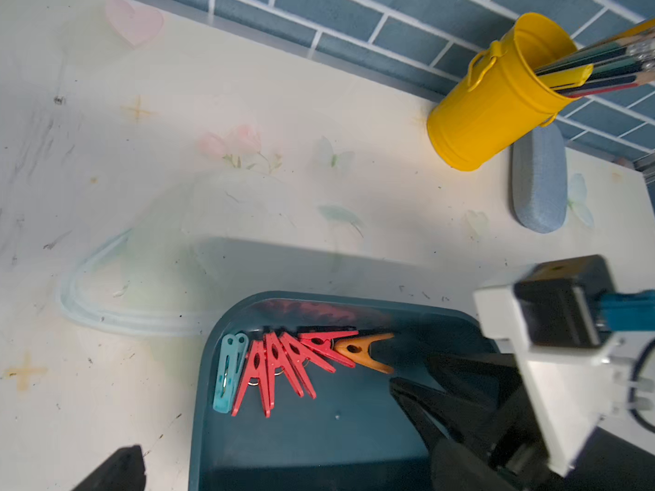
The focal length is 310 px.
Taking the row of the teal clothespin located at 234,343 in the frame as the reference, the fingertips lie below it.
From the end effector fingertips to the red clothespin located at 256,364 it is 0.151 m.
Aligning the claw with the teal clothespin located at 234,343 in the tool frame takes 0.040 m to the left and 0.061 m down.
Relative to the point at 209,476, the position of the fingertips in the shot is higher.
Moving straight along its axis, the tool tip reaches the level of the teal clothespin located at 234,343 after 0.120 m.
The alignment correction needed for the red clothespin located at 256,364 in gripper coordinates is 0.025 m to the left and 0.083 m down.
